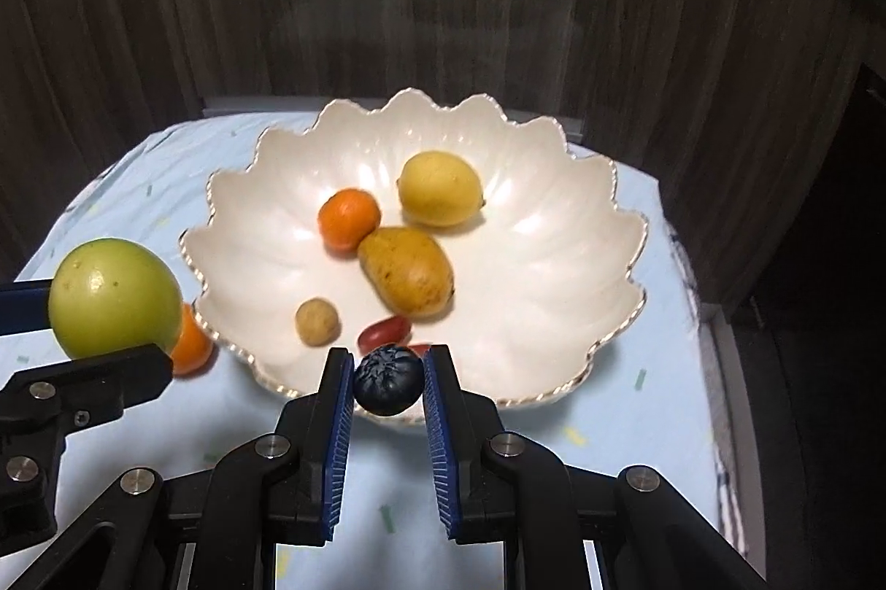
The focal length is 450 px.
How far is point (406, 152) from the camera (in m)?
0.373
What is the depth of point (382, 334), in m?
0.258
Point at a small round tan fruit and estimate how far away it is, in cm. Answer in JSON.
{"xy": [317, 320], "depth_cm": 26.0}
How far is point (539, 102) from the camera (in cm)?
56.2
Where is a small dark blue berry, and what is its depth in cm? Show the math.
Position in the image: (390, 376)
Edges: (388, 345), (388, 416)
Apparent size = 416 - 345 = 71 px
True size ≈ 1.9 cm
Depth = focal length · true size / apparent size = 450 · 1.9 / 71 = 12.0 cm
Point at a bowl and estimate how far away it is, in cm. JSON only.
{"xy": [544, 287], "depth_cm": 29.1}
